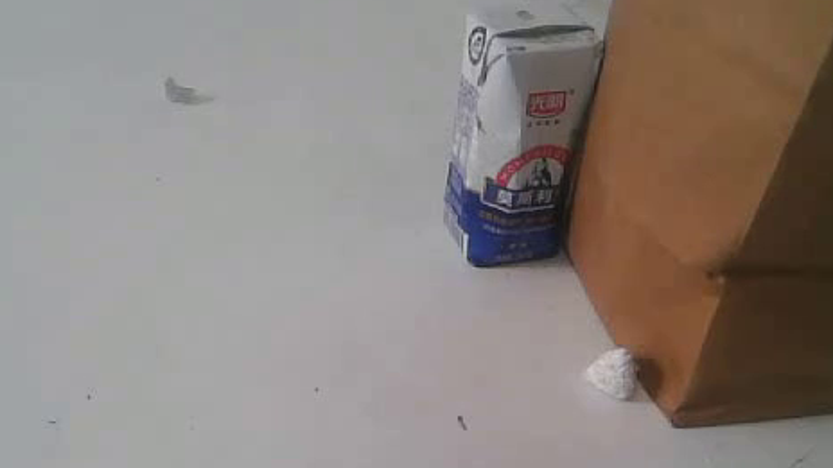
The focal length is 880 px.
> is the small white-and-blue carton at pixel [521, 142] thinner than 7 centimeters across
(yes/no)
Yes.
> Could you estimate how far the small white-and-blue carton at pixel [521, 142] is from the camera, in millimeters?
I'd estimate 351 millimeters.
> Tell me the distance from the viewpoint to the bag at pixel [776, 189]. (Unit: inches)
Approximately 10.7 inches.
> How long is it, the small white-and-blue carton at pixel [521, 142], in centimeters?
It comes to about 10.6 centimeters.
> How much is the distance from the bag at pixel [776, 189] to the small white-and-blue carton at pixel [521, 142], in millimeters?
Looks like 111 millimeters.
